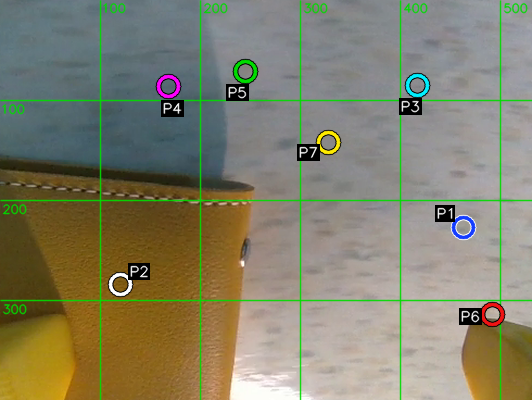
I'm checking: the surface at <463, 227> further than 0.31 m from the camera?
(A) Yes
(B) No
B
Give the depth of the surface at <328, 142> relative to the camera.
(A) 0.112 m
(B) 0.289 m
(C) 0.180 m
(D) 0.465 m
A
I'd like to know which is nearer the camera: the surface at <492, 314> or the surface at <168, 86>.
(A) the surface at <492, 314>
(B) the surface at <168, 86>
B
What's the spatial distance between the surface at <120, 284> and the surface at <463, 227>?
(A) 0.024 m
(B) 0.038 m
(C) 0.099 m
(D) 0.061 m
C
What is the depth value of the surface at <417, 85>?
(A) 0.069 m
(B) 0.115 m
B
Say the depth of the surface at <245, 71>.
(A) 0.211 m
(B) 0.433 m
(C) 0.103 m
C
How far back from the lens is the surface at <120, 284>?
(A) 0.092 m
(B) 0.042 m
A
